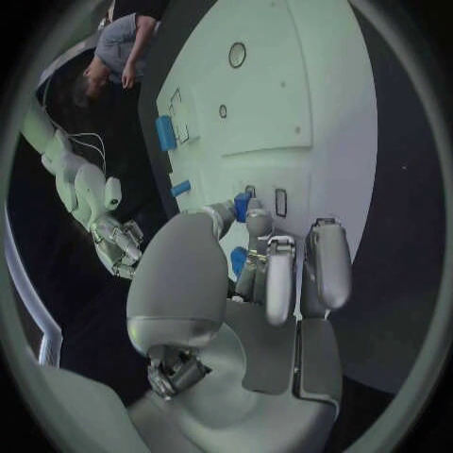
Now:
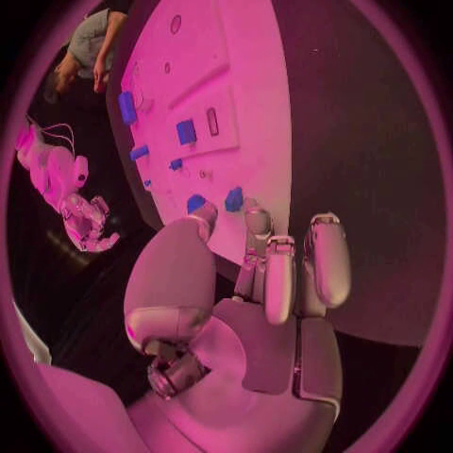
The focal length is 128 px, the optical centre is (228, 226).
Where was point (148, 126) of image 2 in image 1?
[191, 162]
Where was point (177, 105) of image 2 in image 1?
[234, 159]
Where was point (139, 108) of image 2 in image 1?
[182, 142]
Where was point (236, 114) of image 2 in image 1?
[309, 205]
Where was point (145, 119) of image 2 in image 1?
[188, 152]
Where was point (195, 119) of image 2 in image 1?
[259, 189]
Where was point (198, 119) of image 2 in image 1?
[263, 191]
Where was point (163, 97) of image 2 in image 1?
[215, 141]
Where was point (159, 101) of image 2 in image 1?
[207, 142]
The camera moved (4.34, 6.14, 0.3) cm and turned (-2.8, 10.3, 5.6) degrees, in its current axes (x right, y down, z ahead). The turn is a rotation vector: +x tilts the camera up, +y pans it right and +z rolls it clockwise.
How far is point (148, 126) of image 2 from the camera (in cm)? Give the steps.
Match in image 1: (191, 162)
Lens distortion: too large to triangulate
Depth by eye ≈ 19.3 cm
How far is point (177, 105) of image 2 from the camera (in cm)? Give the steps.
Match in image 1: (234, 159)
Lens distortion: too large to triangulate
Depth by eye ≈ 13.5 cm
